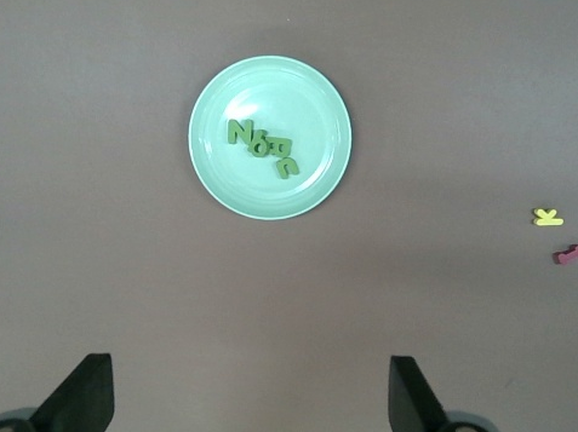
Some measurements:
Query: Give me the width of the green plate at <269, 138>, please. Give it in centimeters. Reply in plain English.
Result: In reality, the green plate at <269, 138> is 19.8 cm wide.
